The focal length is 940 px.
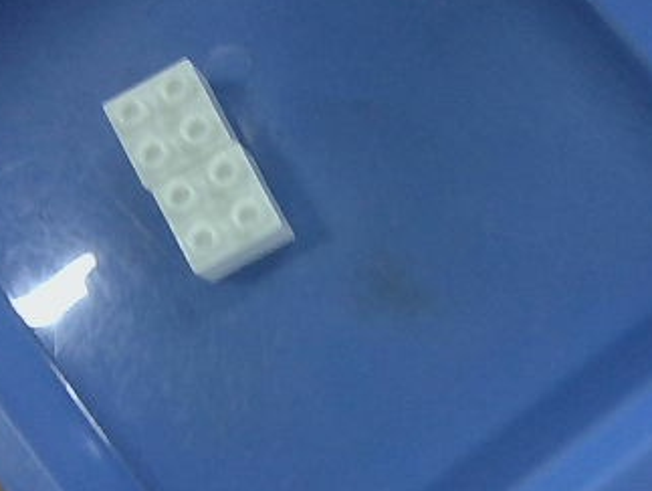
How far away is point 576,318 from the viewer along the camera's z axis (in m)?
0.292

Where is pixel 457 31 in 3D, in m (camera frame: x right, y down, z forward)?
(0.044, -0.071, 0.317)

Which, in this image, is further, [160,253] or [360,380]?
[160,253]

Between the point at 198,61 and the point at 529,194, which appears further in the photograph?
the point at 198,61

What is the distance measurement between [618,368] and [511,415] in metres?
0.037

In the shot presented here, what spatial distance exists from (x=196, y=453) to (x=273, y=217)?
0.082m

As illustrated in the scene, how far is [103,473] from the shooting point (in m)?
0.310

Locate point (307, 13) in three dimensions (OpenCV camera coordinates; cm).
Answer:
(-0.6, -7.8, 32.9)

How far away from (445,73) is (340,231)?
0.206ft

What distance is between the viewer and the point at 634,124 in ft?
0.982

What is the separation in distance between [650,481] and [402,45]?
0.163m

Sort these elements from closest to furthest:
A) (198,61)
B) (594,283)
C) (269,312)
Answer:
(594,283) → (269,312) → (198,61)

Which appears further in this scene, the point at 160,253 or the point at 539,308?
the point at 160,253

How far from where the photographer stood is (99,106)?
0.338 meters

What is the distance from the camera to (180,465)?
0.310 m

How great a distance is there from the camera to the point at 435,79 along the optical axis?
0.316 metres

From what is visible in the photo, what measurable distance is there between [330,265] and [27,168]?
112mm

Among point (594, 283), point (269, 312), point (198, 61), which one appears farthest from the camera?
point (198, 61)

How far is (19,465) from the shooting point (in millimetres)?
291

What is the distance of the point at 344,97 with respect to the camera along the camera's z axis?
0.321 m

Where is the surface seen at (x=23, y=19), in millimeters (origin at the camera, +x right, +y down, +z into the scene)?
(-105, -78, 349)

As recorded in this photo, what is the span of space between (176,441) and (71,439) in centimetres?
3.3

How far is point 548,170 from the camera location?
30.3 centimetres
